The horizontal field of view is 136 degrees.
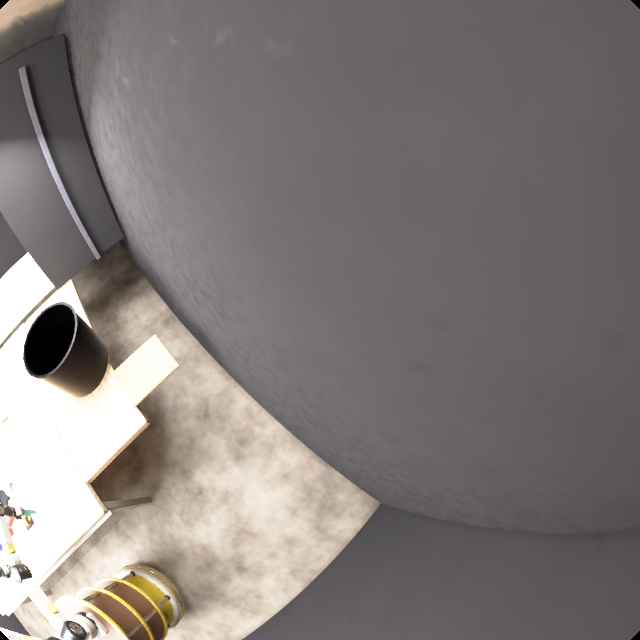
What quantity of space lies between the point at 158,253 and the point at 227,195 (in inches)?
38.76

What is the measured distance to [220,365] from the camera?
209.9 cm

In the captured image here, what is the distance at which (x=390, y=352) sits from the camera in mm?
413

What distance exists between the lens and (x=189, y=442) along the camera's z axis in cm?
175.1

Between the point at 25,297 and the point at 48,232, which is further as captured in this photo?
the point at 25,297

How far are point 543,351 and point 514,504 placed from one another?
1.806 feet

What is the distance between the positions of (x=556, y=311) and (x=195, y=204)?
674mm

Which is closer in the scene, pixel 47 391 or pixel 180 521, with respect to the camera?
pixel 47 391

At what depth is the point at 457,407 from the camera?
0.380 metres

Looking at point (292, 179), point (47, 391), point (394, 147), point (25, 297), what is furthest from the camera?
point (25, 297)

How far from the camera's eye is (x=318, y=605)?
0.965m

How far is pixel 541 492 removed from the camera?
34.1cm

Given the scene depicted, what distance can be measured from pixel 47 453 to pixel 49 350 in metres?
0.638

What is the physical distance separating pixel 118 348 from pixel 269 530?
6.666 feet

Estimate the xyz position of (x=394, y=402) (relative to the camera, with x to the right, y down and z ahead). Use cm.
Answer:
(15.0, 16.6, 51.0)

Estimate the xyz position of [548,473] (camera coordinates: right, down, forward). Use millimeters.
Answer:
(410, 276, 301)

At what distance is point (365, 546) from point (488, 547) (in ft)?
3.375

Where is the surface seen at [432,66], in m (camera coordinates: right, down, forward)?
(0.086, -0.194, 0.127)

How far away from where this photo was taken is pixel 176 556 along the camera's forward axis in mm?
1245

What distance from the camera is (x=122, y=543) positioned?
3.836ft

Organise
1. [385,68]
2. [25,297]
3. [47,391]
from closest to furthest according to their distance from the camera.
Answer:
[385,68] → [47,391] → [25,297]

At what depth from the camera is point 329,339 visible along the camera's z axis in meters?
0.521

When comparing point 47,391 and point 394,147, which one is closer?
point 394,147
